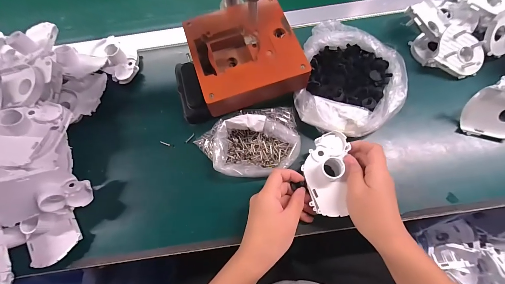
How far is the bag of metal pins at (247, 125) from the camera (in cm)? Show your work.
Edge pixels: (193, 142), (297, 132)
Actual size ≈ 15.3 cm
Apparent size = sqrt((297 - 193)^2 + (142 - 132)^2) = 104 px
Focal length ≈ 240 px
Distance from the camera = focal length * actual size / apparent size = 240 * 15.3 / 104 = 35.3 cm
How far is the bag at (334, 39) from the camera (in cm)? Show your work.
Edge pixels: (350, 25), (350, 137)
Actual size ≈ 17.3 cm
Apparent size = 137 - 25 = 112 px
Distance from the camera = focal length * actual size / apparent size = 240 * 17.3 / 112 = 37.1 cm
